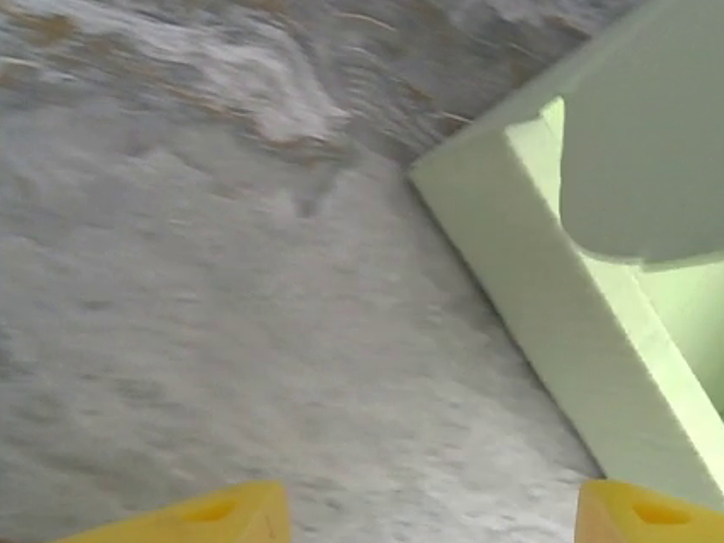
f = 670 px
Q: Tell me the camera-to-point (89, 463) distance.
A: 4.3 inches
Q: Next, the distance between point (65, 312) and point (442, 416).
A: 2.9 inches
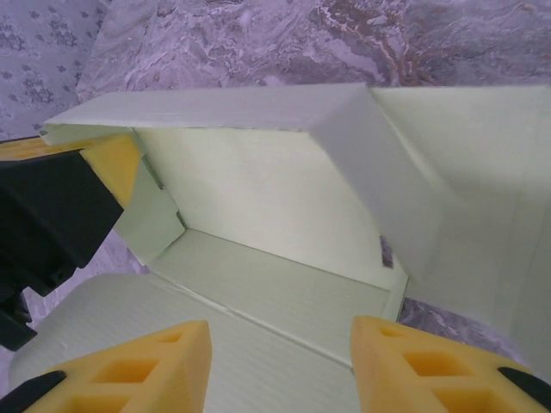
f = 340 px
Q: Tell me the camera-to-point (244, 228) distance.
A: 7.9 inches
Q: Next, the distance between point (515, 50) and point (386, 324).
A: 8.1 inches
